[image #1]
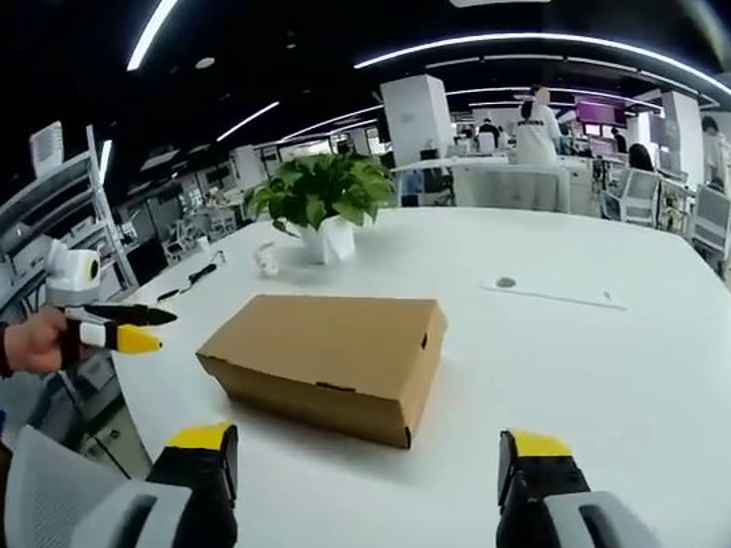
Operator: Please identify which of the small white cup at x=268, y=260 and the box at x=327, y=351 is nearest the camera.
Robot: the box
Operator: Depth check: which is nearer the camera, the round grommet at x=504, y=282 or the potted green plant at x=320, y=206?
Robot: the round grommet
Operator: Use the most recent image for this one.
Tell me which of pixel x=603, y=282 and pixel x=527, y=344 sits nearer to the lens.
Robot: pixel x=527, y=344
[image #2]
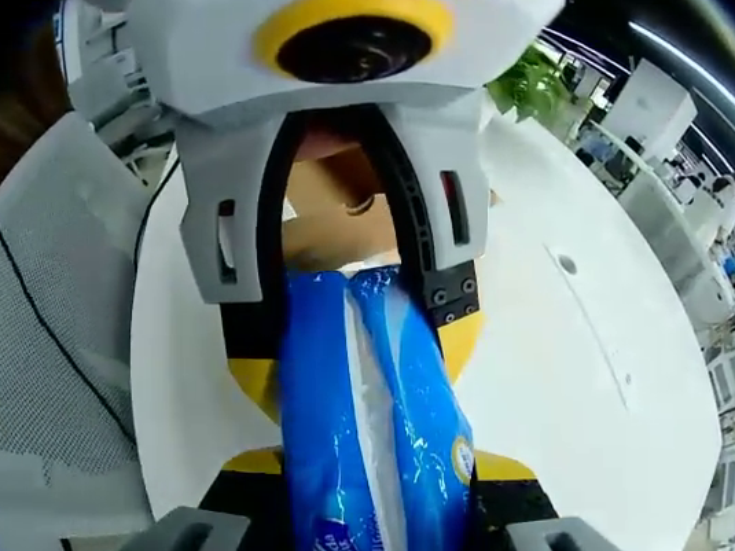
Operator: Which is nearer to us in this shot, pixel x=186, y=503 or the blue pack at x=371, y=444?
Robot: the blue pack at x=371, y=444
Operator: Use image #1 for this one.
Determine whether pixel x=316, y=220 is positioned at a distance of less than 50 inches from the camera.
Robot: yes
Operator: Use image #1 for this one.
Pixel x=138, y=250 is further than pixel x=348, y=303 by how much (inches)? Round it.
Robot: ~60 inches
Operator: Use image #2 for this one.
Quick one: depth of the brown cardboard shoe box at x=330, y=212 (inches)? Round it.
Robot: ~9 inches
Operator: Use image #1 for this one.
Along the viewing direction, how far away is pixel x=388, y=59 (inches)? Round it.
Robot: ~142 inches
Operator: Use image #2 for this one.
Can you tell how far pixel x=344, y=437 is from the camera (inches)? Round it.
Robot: ~3 inches
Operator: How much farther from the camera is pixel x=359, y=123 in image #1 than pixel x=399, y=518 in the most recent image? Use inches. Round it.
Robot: 223 inches
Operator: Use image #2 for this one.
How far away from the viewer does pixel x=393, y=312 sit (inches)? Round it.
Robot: ~4 inches
